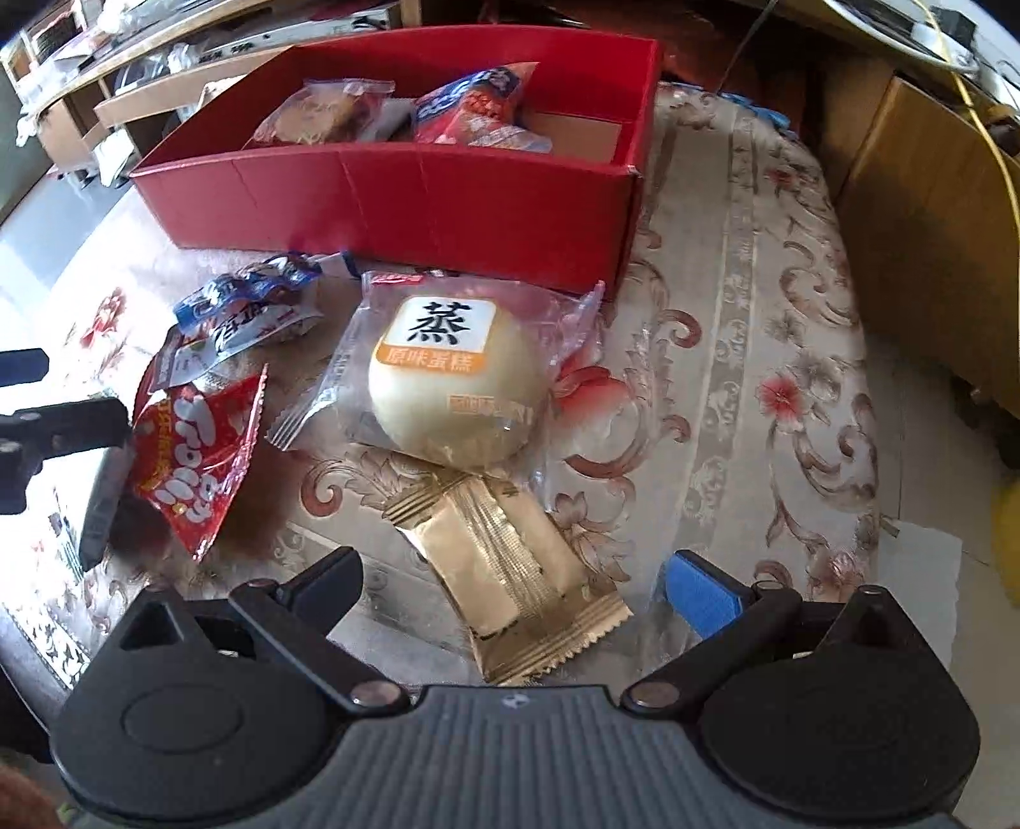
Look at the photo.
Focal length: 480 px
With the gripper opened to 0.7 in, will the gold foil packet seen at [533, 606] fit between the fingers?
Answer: No
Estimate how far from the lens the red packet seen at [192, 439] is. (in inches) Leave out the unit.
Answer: 6
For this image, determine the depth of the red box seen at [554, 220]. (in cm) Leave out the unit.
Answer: 16
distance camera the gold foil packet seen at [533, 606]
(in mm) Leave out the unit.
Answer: 142
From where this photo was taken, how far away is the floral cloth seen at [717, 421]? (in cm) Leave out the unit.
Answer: 17
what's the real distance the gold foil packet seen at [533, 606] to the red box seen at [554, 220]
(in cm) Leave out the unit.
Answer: 14
